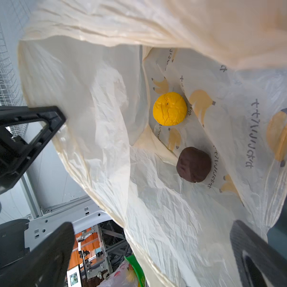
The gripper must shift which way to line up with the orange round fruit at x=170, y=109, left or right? Right, I think.
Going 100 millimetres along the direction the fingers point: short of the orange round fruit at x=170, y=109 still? yes
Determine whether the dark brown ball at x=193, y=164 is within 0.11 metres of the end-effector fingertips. no
